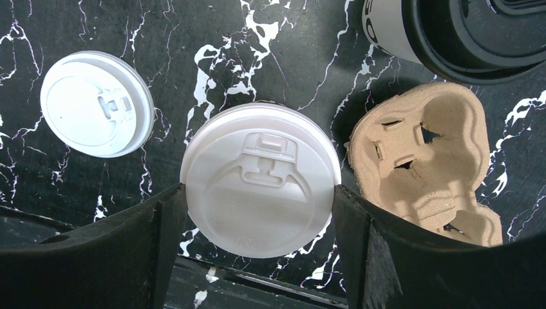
the white lid seen at x=260, y=172 from gripper fingertips (inches) = 0.5
